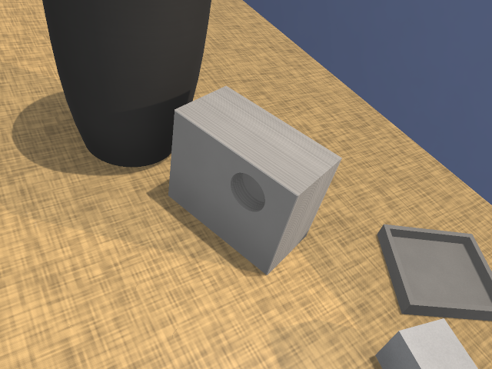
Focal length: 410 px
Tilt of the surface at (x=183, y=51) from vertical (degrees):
2
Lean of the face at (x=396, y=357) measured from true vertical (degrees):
0
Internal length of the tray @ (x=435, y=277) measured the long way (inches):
2.4
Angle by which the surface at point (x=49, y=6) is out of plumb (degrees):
1
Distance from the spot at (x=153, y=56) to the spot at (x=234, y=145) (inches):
2.7
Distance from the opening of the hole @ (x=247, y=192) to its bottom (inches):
0.4
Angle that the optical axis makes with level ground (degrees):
44
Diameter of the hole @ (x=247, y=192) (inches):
1.0
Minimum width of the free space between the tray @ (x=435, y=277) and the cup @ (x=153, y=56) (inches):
6.2
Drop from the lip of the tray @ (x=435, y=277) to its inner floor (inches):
0.3
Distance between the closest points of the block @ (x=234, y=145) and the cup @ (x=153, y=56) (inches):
0.7
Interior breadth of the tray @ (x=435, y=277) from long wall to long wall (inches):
2.2
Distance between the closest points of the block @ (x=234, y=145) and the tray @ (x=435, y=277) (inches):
2.1
